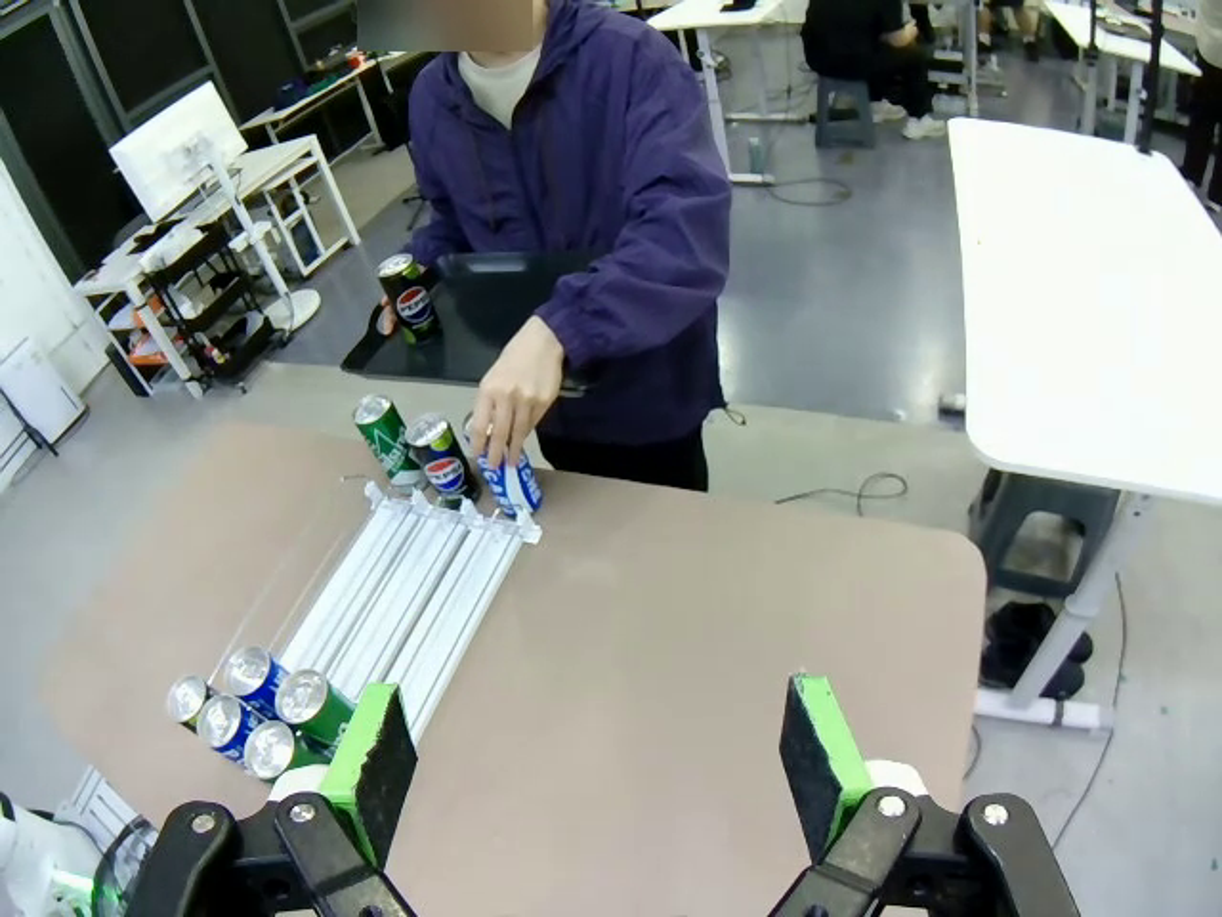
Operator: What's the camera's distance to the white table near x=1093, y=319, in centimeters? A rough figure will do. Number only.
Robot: 84
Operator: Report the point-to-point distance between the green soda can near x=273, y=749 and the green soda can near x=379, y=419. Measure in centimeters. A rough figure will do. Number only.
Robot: 40
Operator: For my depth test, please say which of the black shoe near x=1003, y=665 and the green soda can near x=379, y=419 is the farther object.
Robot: black shoe
